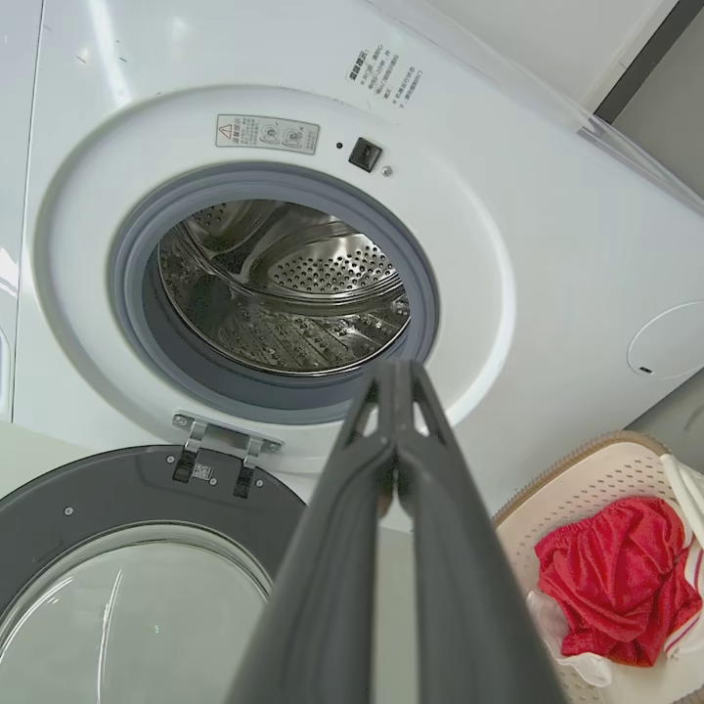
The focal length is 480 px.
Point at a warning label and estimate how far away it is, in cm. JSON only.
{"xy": [245, 130], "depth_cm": 39.4}
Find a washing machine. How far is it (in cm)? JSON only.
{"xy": [137, 233], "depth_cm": 45.3}
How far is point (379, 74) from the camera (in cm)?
35.1
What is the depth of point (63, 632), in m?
0.473
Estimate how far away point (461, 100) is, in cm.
36.2
